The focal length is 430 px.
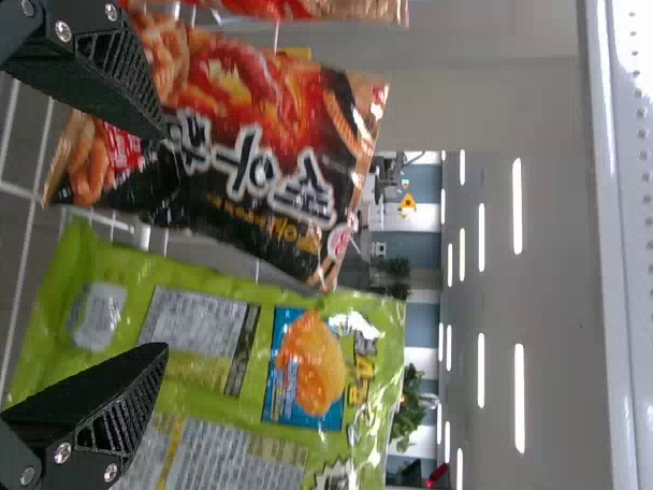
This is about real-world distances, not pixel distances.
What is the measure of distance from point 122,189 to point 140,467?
16.2 cm

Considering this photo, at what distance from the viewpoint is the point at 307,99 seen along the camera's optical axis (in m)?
0.280

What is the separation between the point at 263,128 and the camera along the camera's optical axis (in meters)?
0.267

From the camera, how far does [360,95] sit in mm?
304

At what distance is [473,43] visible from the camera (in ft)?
4.457

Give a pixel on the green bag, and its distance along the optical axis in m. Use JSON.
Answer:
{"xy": [231, 360], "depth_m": 0.248}

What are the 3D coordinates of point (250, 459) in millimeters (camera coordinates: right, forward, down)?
(-43, 239, 121)

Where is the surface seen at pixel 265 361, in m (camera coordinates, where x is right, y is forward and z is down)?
(-0.036, 0.250, 0.069)

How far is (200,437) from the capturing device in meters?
0.239

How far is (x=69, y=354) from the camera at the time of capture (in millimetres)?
243

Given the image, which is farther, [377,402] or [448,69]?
[448,69]

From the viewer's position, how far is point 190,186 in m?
0.277

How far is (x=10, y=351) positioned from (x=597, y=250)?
1.219 feet

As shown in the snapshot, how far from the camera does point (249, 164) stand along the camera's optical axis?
267 millimetres

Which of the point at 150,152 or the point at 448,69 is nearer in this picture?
the point at 150,152

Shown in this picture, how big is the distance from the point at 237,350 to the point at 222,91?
164 millimetres

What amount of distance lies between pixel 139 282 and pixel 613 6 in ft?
1.281
